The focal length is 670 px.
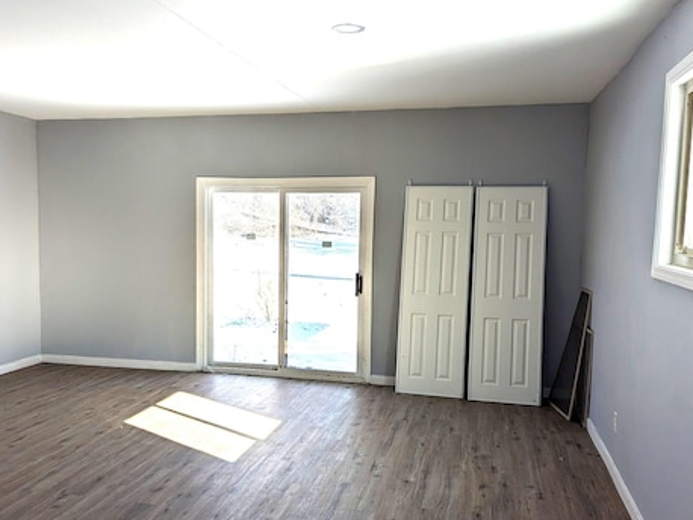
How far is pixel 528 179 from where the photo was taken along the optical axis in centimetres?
583

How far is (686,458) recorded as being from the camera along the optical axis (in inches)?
101

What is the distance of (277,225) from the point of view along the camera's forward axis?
6368mm

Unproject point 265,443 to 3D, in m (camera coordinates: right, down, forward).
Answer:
(-0.54, 1.24, 4.40)

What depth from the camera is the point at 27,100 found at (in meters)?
5.58

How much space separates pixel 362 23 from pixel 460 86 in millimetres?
1752

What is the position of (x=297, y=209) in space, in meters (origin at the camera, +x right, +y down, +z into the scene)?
(-0.47, -0.48, 6.33)

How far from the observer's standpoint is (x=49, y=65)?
4.34m

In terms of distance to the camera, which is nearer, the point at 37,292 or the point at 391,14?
the point at 391,14

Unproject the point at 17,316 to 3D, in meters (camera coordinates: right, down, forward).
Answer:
(-3.27, 0.56, 6.44)

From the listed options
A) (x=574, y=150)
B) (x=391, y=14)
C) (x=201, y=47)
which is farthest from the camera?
(x=574, y=150)

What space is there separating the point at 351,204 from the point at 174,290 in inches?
77.1

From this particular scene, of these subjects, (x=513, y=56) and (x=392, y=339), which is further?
(x=392, y=339)

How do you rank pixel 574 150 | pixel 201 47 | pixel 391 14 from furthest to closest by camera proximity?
pixel 574 150, pixel 201 47, pixel 391 14

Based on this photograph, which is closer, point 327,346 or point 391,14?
point 391,14

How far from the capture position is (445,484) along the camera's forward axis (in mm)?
3782

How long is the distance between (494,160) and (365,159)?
44.4 inches

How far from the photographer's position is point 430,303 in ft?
19.2

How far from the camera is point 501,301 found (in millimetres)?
5707

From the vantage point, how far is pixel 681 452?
263cm

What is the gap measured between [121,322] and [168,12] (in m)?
4.09

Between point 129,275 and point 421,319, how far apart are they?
2956 mm

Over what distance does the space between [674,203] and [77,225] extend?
5498 mm
